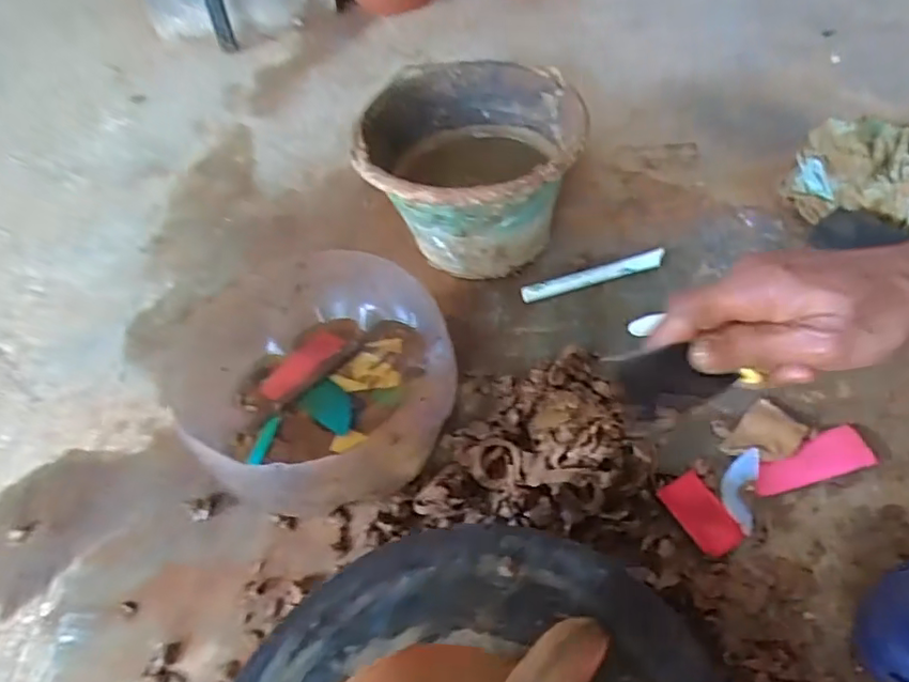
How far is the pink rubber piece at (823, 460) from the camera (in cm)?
57.0
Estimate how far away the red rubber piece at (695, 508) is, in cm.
54.8
